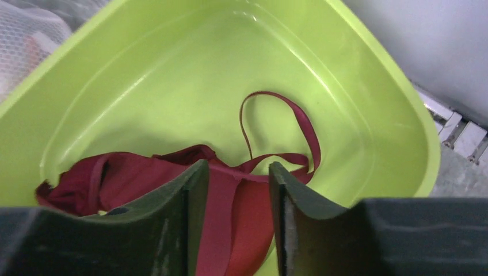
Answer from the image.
Swinging the camera to the left, is the green tub at (137, 90) lost from view later or earlier than the middle of the current shot?
Options: later | earlier
later

For someone behind the camera facing the same way, is the bag at (110, 178) on their right-hand side?
Options: yes | no
no

If x were measured rightward from the left edge, which of the bag at (110, 178) and the image centre would have the higher x, the object or the centre?
Options: the centre | the object
the centre

